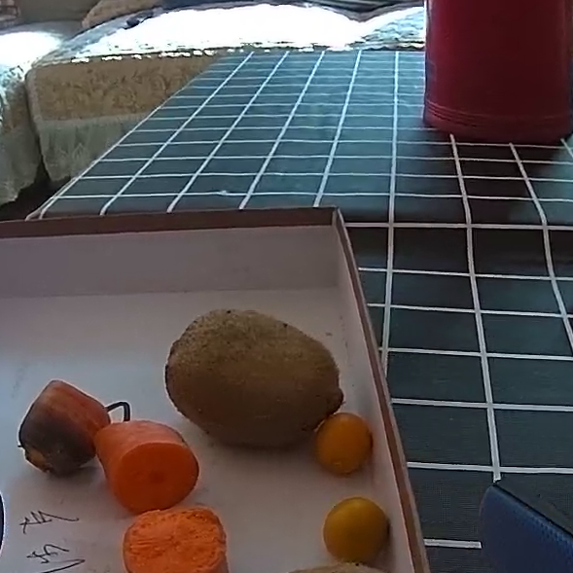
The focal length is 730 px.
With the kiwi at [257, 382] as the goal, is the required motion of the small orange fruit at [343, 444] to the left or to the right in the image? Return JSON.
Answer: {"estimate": "left"}
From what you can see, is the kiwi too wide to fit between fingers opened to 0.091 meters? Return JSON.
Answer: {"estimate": false}
